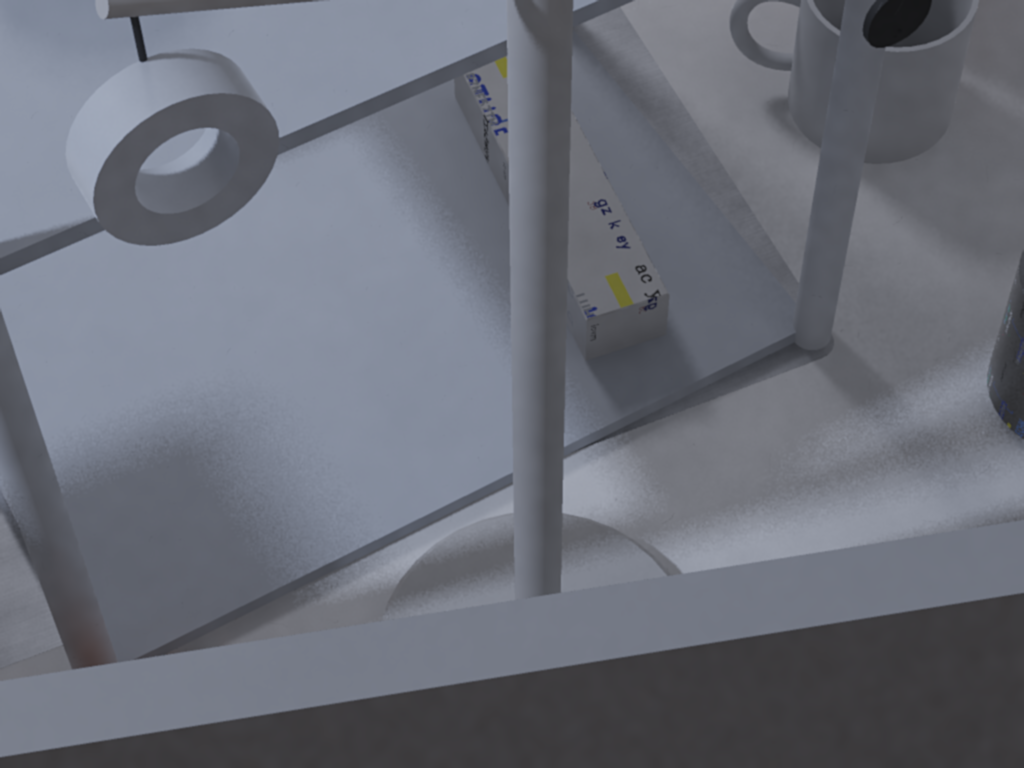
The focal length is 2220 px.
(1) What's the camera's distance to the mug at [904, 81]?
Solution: 1155 mm.
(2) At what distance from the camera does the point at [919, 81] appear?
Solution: 1157 mm.
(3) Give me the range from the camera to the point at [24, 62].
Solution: 832 mm.
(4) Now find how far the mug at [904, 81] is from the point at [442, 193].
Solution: 250 mm.
